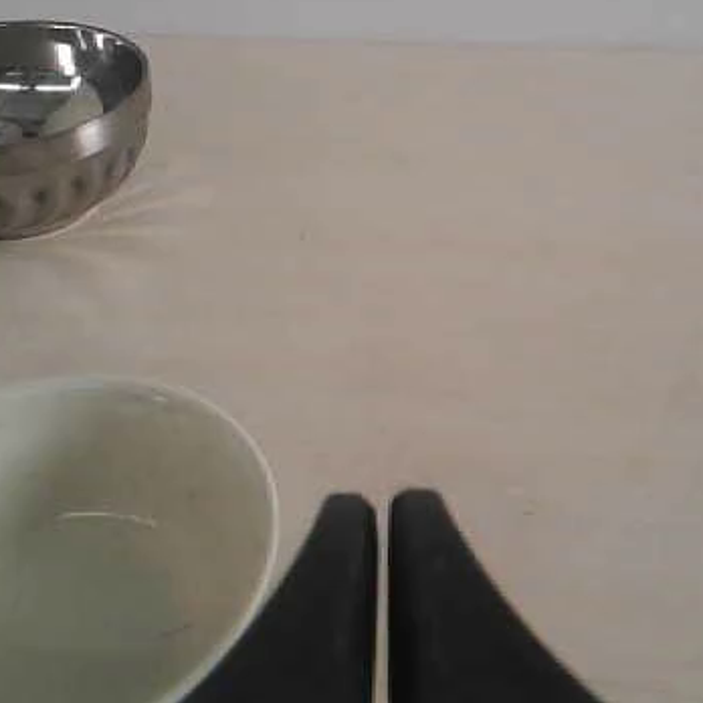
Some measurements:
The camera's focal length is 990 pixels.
Q1. Do you know how far the fingertips are from the white bowl at pixel (13, 582)?
A1. 227 mm

